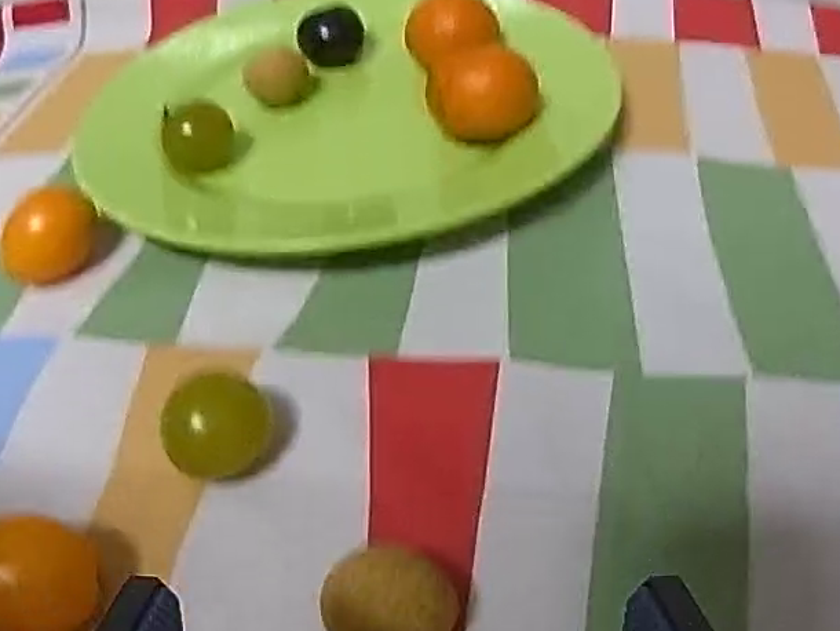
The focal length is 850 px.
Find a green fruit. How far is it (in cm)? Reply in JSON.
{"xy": [214, 423], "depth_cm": 20.5}
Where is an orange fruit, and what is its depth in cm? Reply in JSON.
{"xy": [28, 576], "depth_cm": 17.1}
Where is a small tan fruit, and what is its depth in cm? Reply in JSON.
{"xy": [390, 602], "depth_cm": 16.5}
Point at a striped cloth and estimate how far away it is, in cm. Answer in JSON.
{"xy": [736, 296], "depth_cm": 24.7}
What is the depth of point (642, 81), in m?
0.346
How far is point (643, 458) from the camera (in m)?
0.208
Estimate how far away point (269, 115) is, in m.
0.340
